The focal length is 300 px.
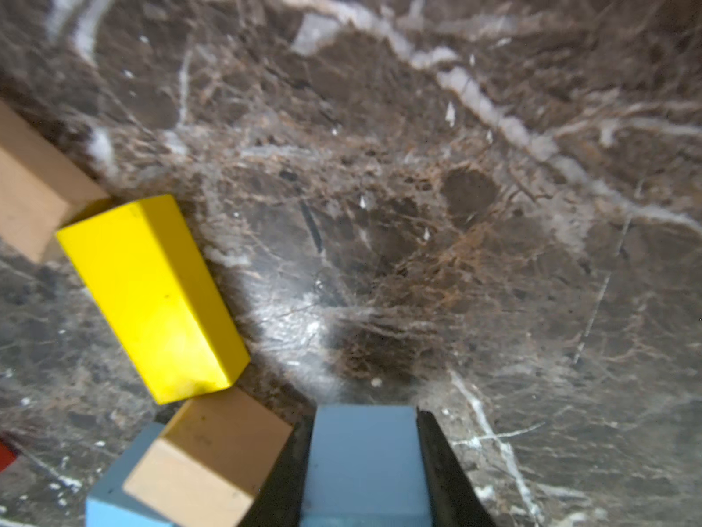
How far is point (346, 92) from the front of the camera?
3.23 inches

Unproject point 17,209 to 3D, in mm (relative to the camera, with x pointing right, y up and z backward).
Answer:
(-95, 14, -89)

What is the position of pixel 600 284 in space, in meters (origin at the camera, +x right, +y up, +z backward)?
(0.080, -0.006, -0.090)

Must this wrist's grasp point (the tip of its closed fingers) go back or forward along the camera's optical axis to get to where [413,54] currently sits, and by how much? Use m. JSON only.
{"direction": "back", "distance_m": 0.018}

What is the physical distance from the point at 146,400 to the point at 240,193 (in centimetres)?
9.5

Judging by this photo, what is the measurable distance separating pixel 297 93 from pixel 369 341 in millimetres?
77

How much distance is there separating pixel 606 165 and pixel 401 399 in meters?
0.097

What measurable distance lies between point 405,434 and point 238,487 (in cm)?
5.5

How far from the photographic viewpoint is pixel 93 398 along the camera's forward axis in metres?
0.130

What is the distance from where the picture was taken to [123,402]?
0.424ft

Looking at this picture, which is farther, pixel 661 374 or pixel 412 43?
pixel 661 374

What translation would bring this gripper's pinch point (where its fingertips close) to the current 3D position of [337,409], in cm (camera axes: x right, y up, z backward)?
(-0.9, 0.8, 0.5)

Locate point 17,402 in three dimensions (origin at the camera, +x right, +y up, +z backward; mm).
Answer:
(-144, -56, -136)

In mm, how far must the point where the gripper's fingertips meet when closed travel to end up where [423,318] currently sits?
38

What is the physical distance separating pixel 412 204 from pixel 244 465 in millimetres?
95

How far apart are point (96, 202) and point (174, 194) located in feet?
0.073

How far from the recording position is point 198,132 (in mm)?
90

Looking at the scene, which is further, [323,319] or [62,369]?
[62,369]

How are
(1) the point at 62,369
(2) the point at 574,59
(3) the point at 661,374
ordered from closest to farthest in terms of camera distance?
(2) the point at 574,59 < (3) the point at 661,374 < (1) the point at 62,369

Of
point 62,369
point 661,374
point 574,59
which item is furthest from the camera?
point 62,369

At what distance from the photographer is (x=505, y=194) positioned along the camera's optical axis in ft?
0.280

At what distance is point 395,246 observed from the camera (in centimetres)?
9.4

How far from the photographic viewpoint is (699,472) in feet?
0.354

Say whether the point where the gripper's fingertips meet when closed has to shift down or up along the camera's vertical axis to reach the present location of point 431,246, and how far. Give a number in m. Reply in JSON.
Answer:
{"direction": "up", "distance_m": 0.055}

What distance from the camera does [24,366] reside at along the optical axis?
0.129 metres

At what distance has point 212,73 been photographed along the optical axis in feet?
0.278
